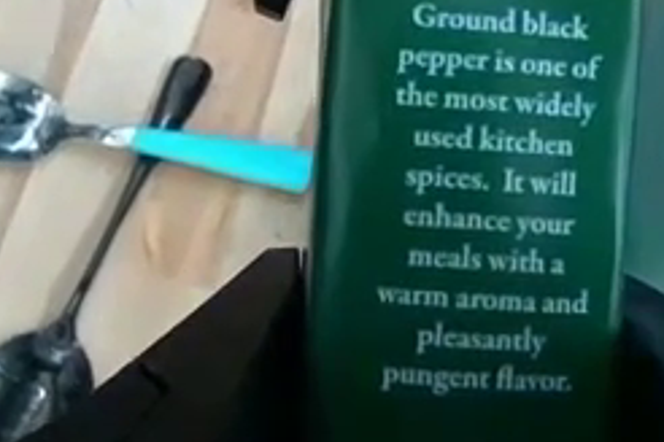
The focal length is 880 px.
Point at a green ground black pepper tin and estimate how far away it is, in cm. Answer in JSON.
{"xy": [487, 152], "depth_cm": 7.5}
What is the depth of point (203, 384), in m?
0.07
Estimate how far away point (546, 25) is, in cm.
7.6
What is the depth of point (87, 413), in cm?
6.6
